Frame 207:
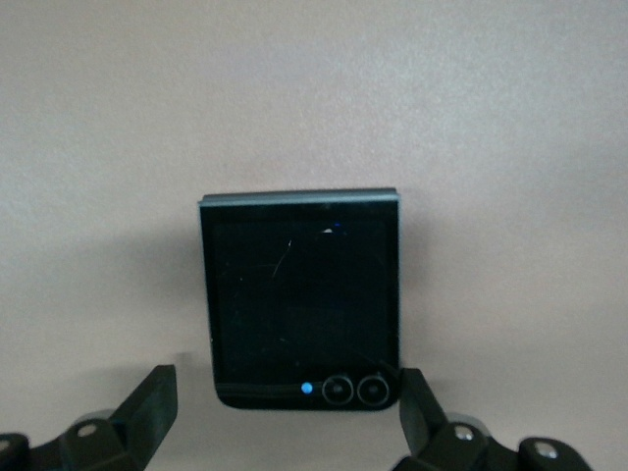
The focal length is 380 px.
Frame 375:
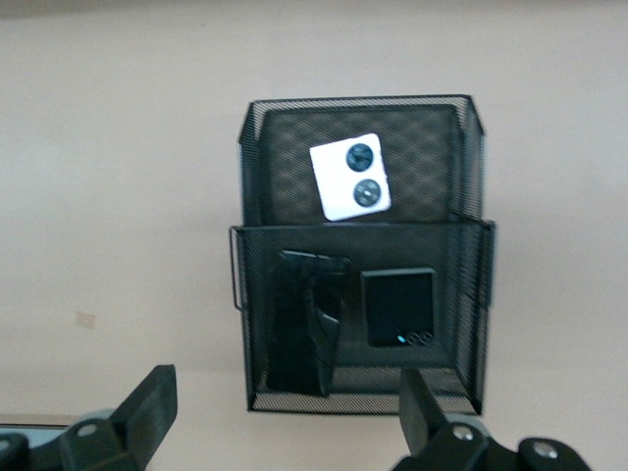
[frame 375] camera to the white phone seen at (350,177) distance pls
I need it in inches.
16.6 inches.
